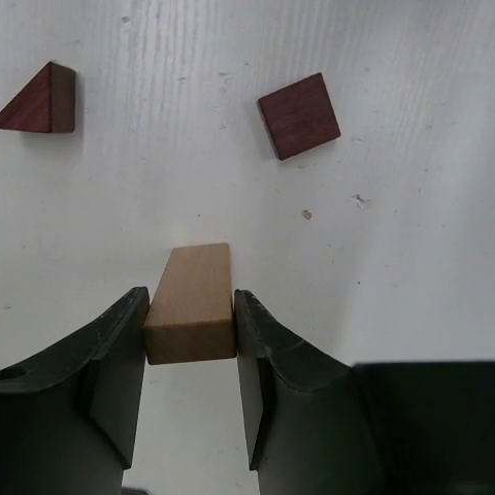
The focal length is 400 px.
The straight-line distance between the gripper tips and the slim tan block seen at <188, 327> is 2.2 cm.
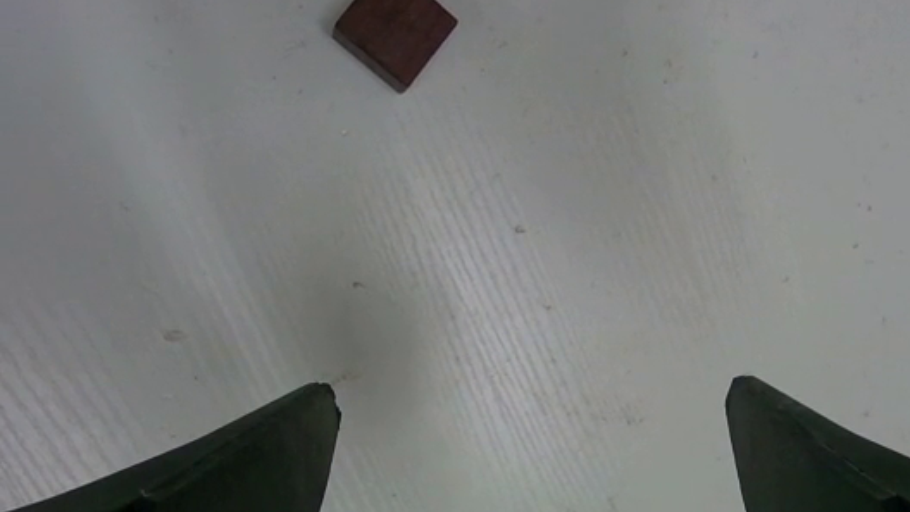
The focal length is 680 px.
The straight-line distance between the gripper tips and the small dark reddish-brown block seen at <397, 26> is 14.1 cm.
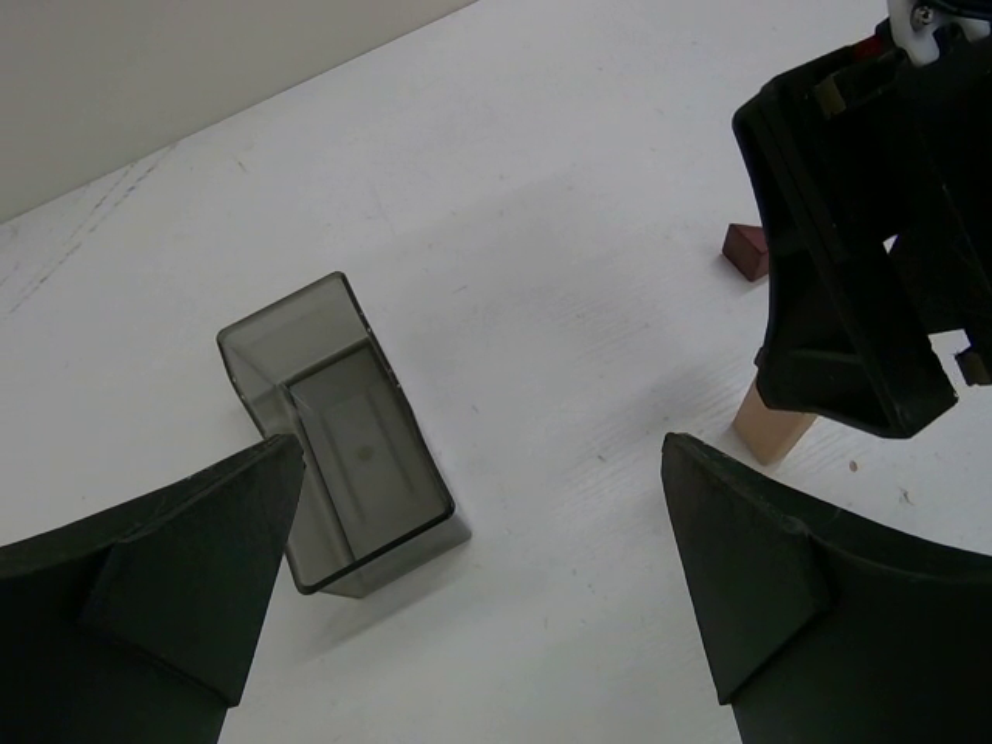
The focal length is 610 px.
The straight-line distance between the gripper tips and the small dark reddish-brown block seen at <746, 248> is 27.6 cm.
